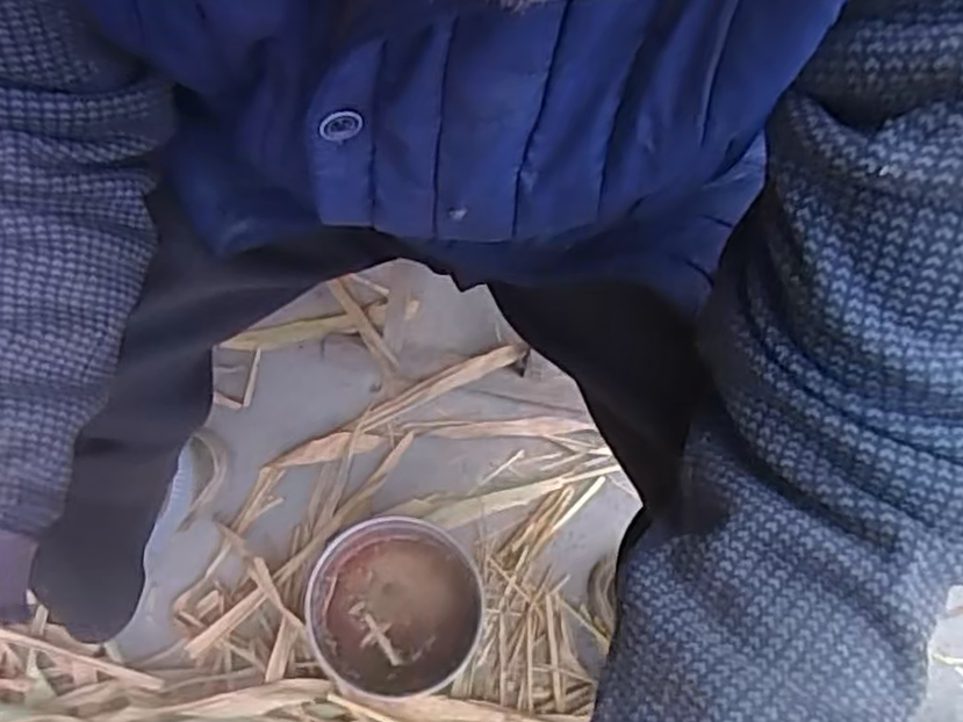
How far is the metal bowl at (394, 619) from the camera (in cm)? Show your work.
Edges: (393, 516), (393, 701)
Physical span ≈ 17.4 cm
Apparent span = 701 − 516 = 185 px
Focal length ≈ 810 px
Depth = focal length × physical span / apparent span = 810 × 17.4 / 185 = 76.2 cm
